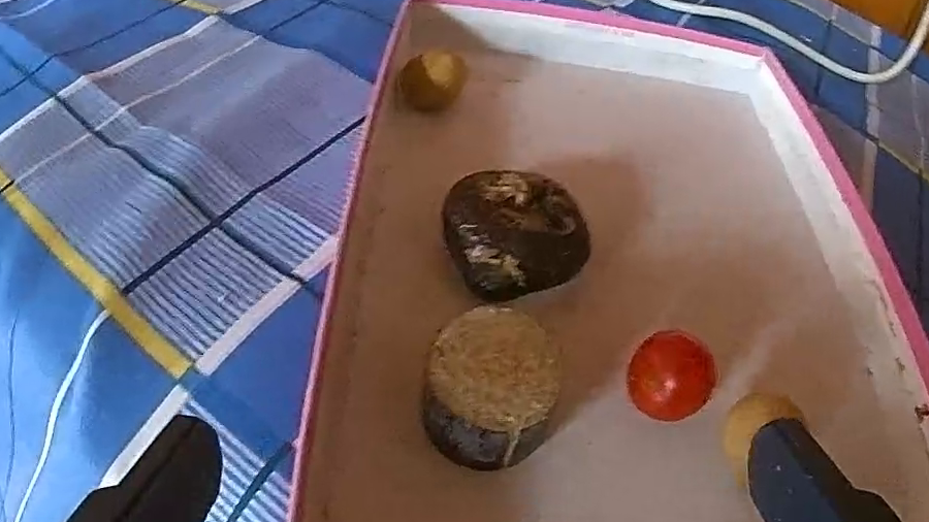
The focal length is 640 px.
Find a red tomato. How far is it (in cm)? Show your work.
Location: (674, 368)
Edge pixels: (650, 417), (691, 336)
Apparent size = √((691 − 650)² + (417 − 336)²) = 91 px
Real size ≈ 2.5 cm
Distance = focal length × real size / apparent size = 640 × 2.5 / 91 = 17.6 cm
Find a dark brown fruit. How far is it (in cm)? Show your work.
Location: (514, 233)
Edge pixels: (448, 248), (580, 211)
Apparent size = √((580 − 448)² + (248 − 211)²) = 137 px
Real size ≈ 4.4 cm
Distance = focal length × real size / apparent size = 640 × 4.4 / 137 = 20.6 cm
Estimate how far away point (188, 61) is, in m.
0.284
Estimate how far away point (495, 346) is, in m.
0.158
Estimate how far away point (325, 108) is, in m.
0.264
